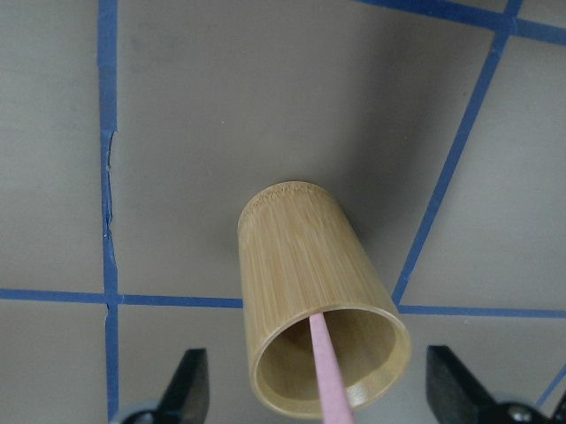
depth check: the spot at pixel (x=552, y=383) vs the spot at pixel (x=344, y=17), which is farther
spot at pixel (x=552, y=383)
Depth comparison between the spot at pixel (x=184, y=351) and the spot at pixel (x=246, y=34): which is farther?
spot at pixel (x=184, y=351)
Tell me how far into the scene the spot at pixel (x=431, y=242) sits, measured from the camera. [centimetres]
33.7
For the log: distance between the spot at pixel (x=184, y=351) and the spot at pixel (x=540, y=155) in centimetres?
33.0
